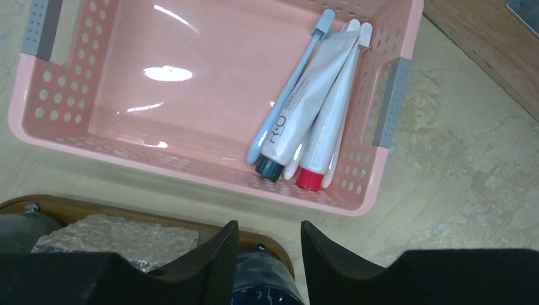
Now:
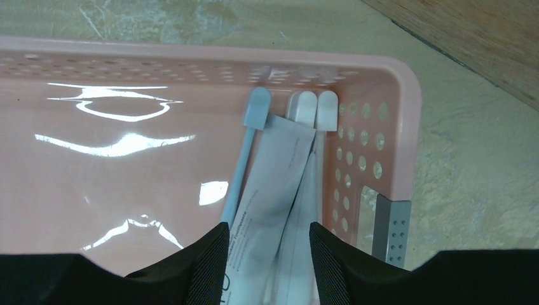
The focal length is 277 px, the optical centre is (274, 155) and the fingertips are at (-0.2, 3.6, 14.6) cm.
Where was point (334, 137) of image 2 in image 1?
[365, 52]
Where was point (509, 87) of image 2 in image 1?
[477, 57]
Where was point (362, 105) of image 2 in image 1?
[387, 23]
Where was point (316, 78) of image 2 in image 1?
[361, 8]
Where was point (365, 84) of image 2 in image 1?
[390, 10]
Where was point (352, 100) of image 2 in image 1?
[380, 25]
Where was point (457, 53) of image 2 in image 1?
[446, 26]
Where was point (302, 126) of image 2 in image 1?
[350, 32]
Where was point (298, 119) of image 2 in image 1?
[348, 31]
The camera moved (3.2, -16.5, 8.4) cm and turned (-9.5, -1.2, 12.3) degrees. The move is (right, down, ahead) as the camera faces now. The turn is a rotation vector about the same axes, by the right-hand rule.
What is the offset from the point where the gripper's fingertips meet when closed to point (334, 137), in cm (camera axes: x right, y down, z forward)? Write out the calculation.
In image 1: (365, 52)
Lens distortion: small
Without the rotation = (365, 52) rotated by (9.5, 1.2, -12.3) degrees = (348, -25)
Disparity in y = -25 - 137 = -162 px
Pixels from centre = -25 - 155 = -180 px
Depth = (focal length × move down - pixels from centre × move ahead) / disparity = (277 × (-16.5) - (-180) × 8.4) / (-162) = (-4570.5 - (-1512)) / (-162) = -3058.5 / (-162) = 18.9 cm
Right of the camera = (x - centre x) × depth / focal length = (334 - 274) × 18.9 / 277 = 4.1 cm
Down from the camera = (y - centre y) × depth / focal length = (137 - 155) × 18.9 / 277 = -1.2 cm
From the fingertips = (right, down, depth) - fingertips = (4.1, -1.2, 18.9) - (-0.2, 3.6, 14.6) = (4.3, -4.8, 4.3) cm
Would the fingertips close on that exact spot? no
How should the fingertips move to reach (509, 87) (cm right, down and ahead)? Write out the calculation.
In image 1: (477, 57)
Lens distortion: small
Without the rotation = (477, 57) rotated by (9.5, 1.2, -12.3) degrees = (472, -48)
Disparity in y = -48 - 87 = -135 px
Pixels from centre = -48 - 155 = -203 px
Depth = (focal length × move down - pixels from centre × move ahead) / disparity = (277 × (-16.5) - (-203) × 8.4) / (-135) = (-4570.5 - (-1705.2)) / (-135) = -2865.3 / (-135) = 21.2 cm
Right of the camera ≈ 18.3 cm
Down from the camera ≈ -5.3 cm
From the fingertips = (right, down, depth) - fingertips = (18.3, -5.3, 21.2) - (-0.2, 3.6, 14.6) = (18.5, -8.9, 6.6) cm
Would the fingertips close on that exact spot? no
